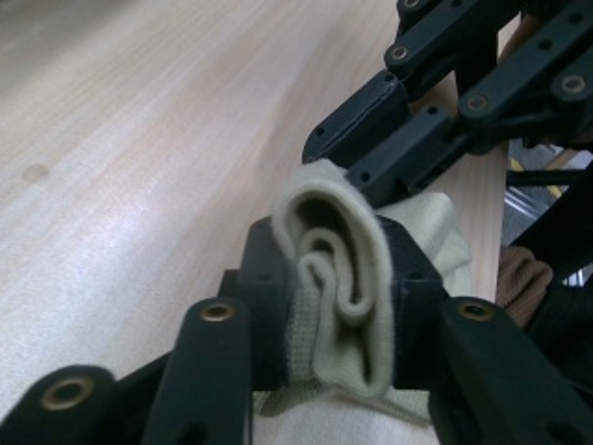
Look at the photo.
Q: whether the point at (x=130, y=329) is farther from the viewer than the point at (x=493, y=26)
Yes or no?
A: no
Q: Depth reading at the point at (x=36, y=371)? Report lengths in centimeters. Roughly is fine. Write numbers in words.
A: nine centimetres
Q: Next: the point at (x=232, y=371) or the sock at pixel (x=334, y=279), which is closer to the camera?
A: the point at (x=232, y=371)
Q: Next: the point at (x=288, y=203) or the point at (x=75, y=147), which is closer to the camera?
A: the point at (x=288, y=203)
Q: is the point at (x=39, y=351) closer than 20 centimetres to the camera
Yes or no?
A: yes
Q: need distance the point at (x=130, y=329) to the sock at pixel (x=334, y=279)
Report lengths in centimeters. Roughly is fine. Write numbers in words.
A: five centimetres
Q: What is the Euclidean distance between the point at (x=493, y=26) and the point at (x=75, y=147)? Report lengths in centimeters. Roughly is fine. Write numbers in words.
A: fourteen centimetres
